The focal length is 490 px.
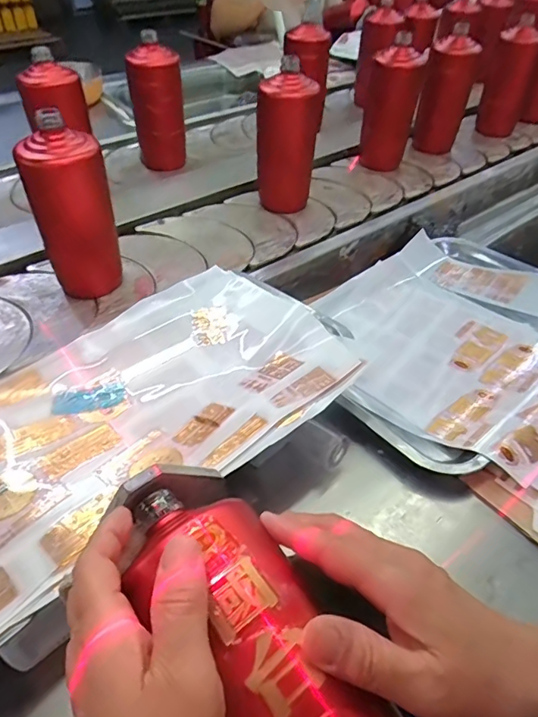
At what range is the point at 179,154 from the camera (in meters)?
0.822

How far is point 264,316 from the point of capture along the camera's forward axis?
499 mm

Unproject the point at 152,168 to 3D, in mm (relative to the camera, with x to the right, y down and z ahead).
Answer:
(-196, -320, 826)

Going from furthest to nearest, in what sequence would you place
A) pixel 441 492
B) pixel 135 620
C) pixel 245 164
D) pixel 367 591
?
pixel 245 164 > pixel 441 492 > pixel 367 591 > pixel 135 620

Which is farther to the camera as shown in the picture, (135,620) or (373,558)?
(373,558)

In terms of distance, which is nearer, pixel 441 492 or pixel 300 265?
pixel 441 492

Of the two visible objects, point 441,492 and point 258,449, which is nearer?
point 258,449

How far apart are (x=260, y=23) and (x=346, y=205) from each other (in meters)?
1.083

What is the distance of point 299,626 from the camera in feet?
0.725

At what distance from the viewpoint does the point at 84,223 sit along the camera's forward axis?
0.530 metres

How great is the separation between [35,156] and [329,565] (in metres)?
0.459

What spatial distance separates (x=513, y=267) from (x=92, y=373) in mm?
542

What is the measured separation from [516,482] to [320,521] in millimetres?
226

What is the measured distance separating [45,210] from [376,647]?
49.4 centimetres

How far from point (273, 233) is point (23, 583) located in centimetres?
53.2

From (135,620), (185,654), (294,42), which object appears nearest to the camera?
(185,654)

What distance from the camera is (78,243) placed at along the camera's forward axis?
0.539m

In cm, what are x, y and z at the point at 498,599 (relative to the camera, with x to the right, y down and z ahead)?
(16.7, 17.5, 35.6)

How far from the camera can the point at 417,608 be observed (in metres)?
0.219

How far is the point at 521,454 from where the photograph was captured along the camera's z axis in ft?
1.372

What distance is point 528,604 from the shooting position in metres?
0.351

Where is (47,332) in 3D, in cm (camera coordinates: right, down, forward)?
(-24.3, -2.9, 53.8)

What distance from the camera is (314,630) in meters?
0.214
